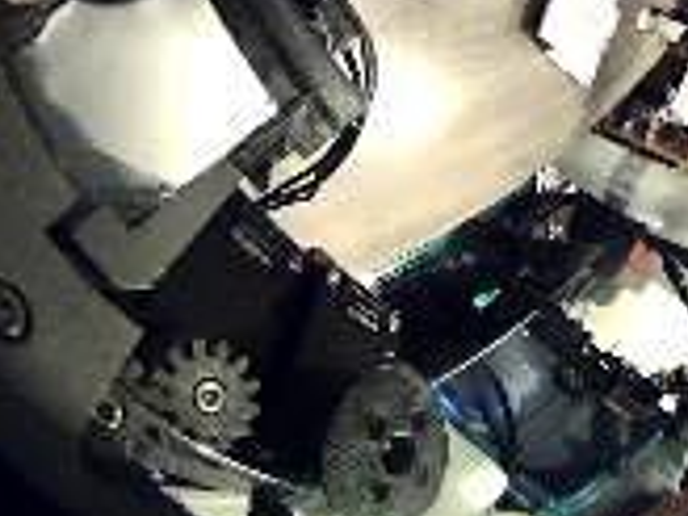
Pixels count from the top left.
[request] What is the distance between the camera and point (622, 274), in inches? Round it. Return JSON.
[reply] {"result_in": 104}
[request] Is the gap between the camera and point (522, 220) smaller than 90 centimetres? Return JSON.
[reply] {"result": true}
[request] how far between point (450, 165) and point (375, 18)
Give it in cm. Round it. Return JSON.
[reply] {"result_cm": 15}
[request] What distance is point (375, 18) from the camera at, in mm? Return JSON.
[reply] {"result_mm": 137}
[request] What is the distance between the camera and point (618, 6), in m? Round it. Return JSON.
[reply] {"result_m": 0.20}
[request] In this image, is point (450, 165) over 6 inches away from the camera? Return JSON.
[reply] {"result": true}
